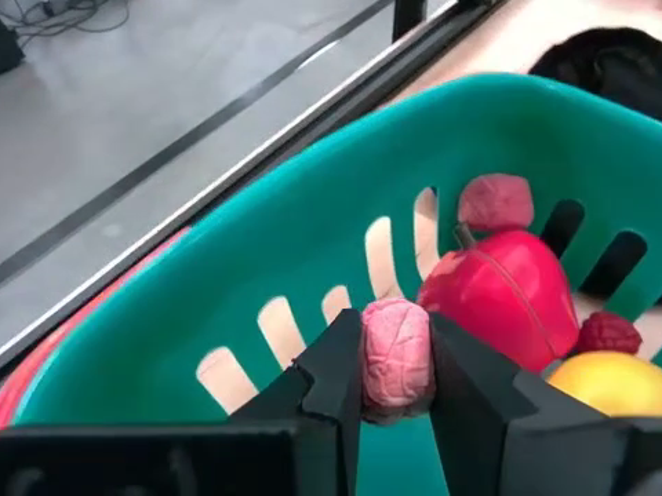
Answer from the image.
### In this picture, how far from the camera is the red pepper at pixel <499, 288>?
Close to 15.9 cm.

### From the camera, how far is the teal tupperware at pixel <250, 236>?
It's 13.0 cm away.

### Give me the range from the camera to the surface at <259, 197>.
It's roughly 12.6 cm from the lens.

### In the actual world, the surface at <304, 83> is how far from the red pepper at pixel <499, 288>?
Somewhere around 177.0 cm.

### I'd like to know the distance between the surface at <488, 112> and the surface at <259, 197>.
My estimate is 9.6 cm.

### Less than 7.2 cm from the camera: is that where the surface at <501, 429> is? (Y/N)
Y

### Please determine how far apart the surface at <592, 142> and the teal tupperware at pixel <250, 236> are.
Straight line: 13.1 cm.

